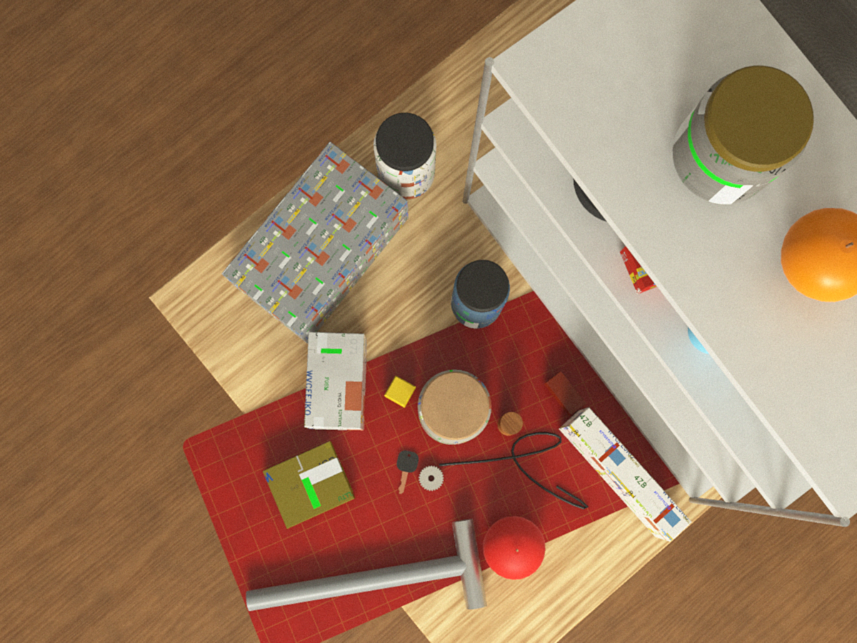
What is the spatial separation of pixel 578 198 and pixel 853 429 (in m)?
0.355

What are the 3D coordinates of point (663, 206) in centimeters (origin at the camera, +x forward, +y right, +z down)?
(93.9, 20.3, -10.0)

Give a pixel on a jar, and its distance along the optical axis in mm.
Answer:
(743, 134), 833 mm

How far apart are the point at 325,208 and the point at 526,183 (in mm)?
338

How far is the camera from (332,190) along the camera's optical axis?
136.5 cm

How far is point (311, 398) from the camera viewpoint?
1.347 m

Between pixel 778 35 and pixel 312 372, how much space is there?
67.8 cm

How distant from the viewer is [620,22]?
0.959 m

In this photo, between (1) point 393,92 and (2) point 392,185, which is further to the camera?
(1) point 393,92

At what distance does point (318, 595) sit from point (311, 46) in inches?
52.93

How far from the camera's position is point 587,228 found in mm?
1105

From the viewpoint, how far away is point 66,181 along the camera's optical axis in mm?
2289

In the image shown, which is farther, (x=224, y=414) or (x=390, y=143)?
(x=224, y=414)

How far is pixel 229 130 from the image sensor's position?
7.565 feet

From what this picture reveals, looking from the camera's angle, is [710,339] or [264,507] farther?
[264,507]

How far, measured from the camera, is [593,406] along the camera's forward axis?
1428 millimetres

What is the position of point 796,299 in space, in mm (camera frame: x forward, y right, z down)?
(929, 315, -19)

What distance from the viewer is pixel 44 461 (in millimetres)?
2214
